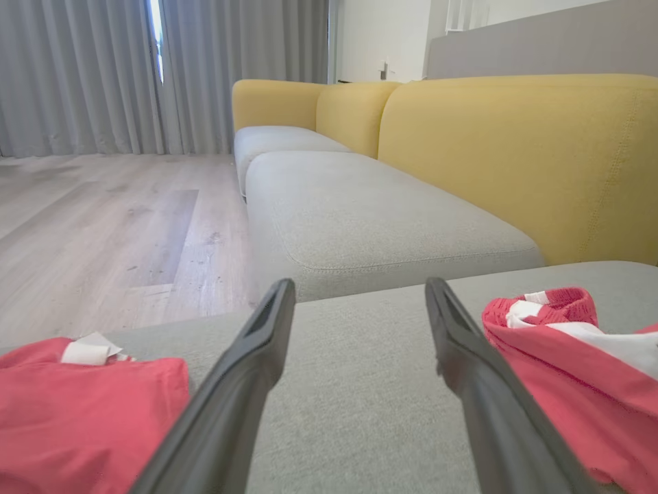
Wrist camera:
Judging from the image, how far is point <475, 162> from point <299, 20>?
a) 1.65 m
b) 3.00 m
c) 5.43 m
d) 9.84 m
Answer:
b)
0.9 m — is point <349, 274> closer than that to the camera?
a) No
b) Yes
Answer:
b)
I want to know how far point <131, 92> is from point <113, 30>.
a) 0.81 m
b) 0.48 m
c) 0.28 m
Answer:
b)
